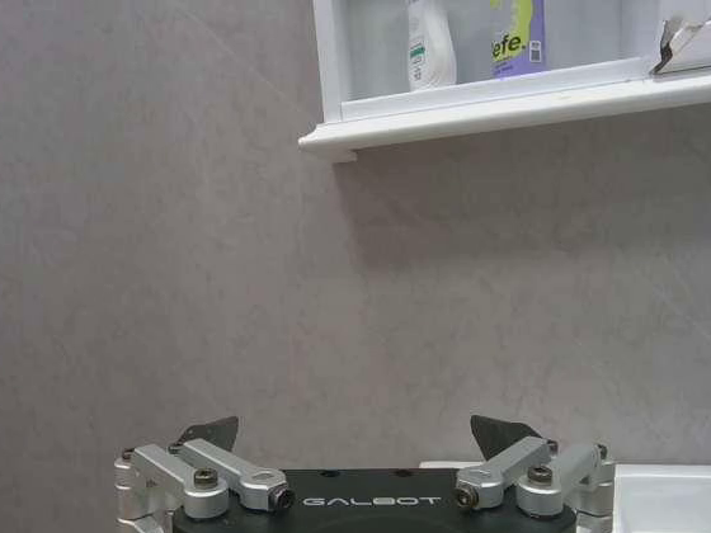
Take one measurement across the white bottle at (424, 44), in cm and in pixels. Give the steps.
True size ≈ 3.9 cm
Endpoints: (409, 45), (450, 44)
Size in the image = √((450 - 409)² + (45 - 44)²) = 41 px
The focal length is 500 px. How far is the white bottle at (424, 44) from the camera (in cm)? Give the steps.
Distance = focal length × true size / size in the image = 500 × 3.9 / 41 = 47.6 cm
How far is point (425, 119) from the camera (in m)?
0.431
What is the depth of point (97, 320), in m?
0.699
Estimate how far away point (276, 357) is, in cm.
64.5
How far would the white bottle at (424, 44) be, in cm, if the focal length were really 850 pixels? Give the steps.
Distance = focal length × true size / size in the image = 850 × 3.9 / 41 = 80.9 cm
